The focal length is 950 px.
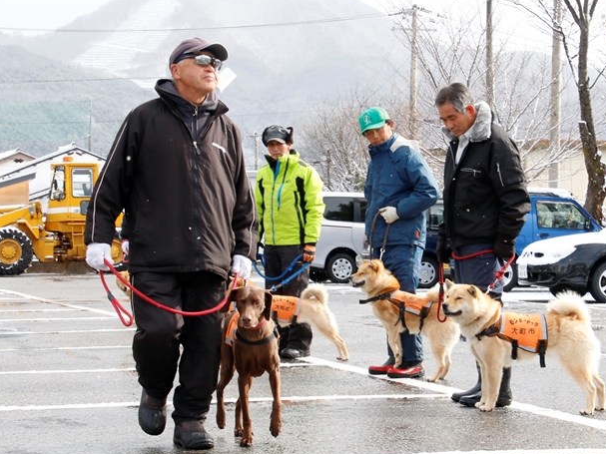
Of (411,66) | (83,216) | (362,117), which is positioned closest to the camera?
(362,117)

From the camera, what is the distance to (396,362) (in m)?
7.94

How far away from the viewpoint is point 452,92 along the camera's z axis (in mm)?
6679

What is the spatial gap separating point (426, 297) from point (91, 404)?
2838mm

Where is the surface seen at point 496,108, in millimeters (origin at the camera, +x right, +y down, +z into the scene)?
(5435, -3334, 26782)

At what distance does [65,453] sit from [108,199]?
142cm

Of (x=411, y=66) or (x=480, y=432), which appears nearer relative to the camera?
(x=480, y=432)

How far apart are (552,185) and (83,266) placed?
49.5ft

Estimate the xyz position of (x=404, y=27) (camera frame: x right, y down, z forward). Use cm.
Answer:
(306, -600, 2865)

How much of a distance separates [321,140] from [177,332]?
5096 cm

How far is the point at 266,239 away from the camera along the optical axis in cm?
925

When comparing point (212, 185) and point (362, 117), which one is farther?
point (362, 117)

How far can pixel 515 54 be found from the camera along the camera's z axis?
28.9 metres

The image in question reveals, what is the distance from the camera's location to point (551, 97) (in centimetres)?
2675

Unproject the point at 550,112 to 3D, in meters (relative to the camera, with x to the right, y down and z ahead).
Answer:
(7.01, -3.25, 27.04)

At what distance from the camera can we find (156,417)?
540 centimetres

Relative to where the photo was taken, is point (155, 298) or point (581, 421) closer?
point (155, 298)

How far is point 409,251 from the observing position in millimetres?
8026

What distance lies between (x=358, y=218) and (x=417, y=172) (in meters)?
12.0

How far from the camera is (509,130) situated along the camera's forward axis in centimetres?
2699

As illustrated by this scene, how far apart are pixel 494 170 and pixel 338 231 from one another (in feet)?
43.7

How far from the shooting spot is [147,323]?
5.20 m

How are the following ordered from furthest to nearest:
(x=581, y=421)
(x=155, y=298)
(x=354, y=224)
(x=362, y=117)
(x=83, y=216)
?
(x=83, y=216) → (x=354, y=224) → (x=362, y=117) → (x=581, y=421) → (x=155, y=298)
